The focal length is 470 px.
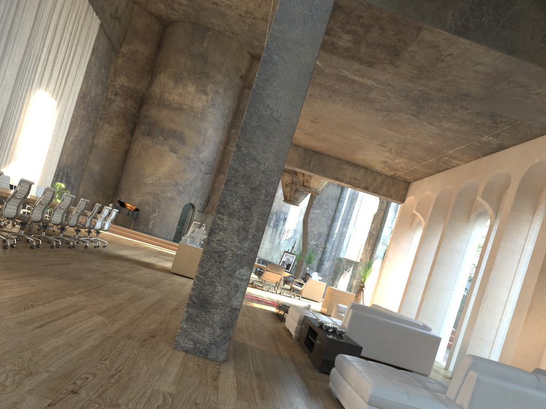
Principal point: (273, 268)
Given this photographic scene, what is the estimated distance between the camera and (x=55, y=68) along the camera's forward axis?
17612 millimetres

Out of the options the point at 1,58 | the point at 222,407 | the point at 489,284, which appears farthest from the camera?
the point at 1,58

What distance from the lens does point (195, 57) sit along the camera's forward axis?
79.9 ft

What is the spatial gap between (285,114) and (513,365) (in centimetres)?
448

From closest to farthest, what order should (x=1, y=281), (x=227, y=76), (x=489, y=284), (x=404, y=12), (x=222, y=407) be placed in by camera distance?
(x=222, y=407) → (x=404, y=12) → (x=1, y=281) → (x=489, y=284) → (x=227, y=76)

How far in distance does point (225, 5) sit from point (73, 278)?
1992 cm

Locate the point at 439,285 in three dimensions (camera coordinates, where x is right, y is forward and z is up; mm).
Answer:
(3251, 9144, -350)

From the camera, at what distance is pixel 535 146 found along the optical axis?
22.9 feet

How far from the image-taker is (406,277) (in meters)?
27.8

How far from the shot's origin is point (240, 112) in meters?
26.6

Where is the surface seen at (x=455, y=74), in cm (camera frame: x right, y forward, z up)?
(182, 469, 193)

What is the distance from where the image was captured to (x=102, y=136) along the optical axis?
2447 centimetres

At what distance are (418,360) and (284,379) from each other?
3206mm

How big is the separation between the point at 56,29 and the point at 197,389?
18.1 meters

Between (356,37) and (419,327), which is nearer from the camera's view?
(356,37)

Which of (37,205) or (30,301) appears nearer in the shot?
(30,301)

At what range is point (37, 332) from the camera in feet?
10.6

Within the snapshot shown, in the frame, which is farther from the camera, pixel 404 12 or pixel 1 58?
pixel 1 58

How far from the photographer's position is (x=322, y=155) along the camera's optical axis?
11.7 meters

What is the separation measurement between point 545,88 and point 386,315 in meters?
3.36

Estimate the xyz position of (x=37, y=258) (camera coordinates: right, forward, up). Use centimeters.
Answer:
(-333, 662, 13)

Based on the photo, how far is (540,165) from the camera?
688 centimetres

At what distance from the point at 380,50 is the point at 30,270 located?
4580 millimetres
